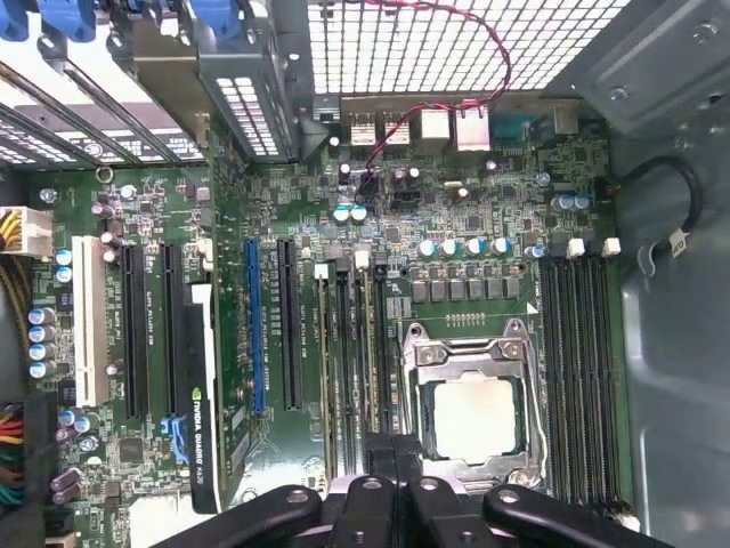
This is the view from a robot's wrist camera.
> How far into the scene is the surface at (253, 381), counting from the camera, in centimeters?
22.8
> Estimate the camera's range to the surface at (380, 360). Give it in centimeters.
24.4
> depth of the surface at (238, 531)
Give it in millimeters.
92
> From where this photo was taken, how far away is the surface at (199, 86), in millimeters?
155
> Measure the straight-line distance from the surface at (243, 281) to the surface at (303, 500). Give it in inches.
5.2
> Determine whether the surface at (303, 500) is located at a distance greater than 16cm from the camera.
No.
